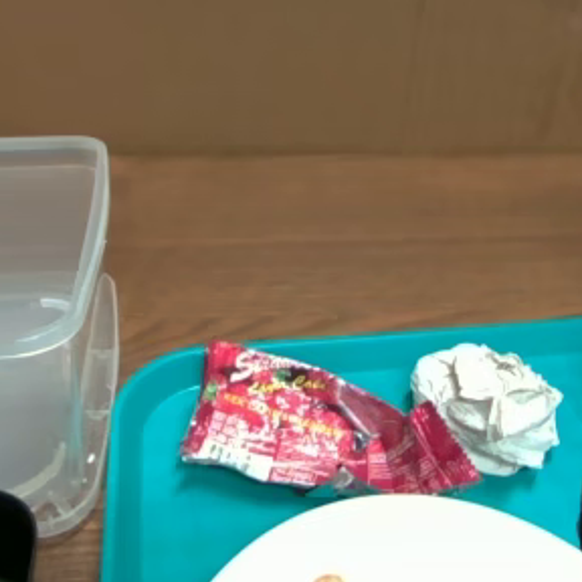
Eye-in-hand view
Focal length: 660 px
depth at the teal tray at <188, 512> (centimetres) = 28.2
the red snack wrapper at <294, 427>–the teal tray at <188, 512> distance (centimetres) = 5.9
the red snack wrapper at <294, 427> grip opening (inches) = 1.9
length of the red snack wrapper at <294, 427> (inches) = 4.9
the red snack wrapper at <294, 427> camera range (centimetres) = 30.3
